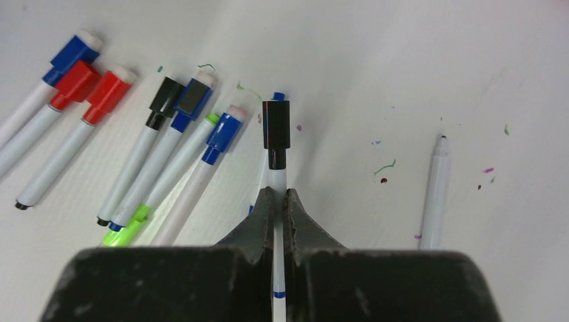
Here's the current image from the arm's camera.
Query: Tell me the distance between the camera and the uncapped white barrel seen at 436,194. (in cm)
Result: 18.8 cm
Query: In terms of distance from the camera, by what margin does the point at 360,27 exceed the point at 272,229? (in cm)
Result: 9.8 cm
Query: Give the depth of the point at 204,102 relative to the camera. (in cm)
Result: 18.2 cm
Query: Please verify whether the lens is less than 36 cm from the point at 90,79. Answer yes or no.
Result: yes
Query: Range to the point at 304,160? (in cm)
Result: 19.1 cm
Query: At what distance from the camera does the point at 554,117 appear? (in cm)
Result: 19.1 cm
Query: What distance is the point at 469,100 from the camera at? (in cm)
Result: 19.1 cm
